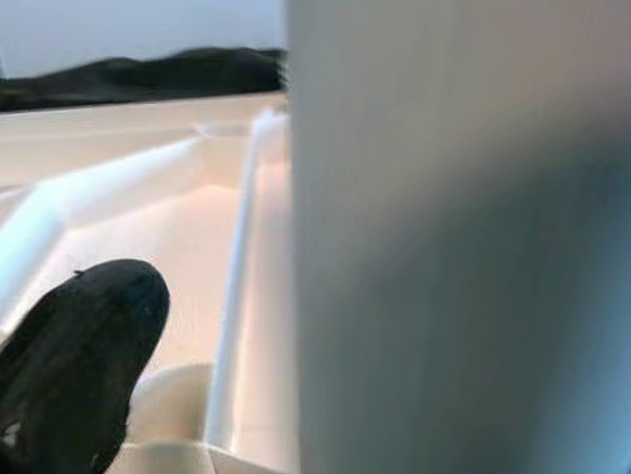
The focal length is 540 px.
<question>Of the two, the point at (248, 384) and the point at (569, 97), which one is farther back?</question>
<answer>The point at (248, 384).</answer>
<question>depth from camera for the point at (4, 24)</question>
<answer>About 448 mm.</answer>
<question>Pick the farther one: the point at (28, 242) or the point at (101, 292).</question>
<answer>The point at (28, 242).</answer>
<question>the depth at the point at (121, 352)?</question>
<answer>About 74 mm.</answer>
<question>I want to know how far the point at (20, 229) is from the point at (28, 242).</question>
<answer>About 10 mm.</answer>
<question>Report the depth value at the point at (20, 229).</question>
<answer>About 228 mm.</answer>
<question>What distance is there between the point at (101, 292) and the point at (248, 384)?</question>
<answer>About 85 mm.</answer>
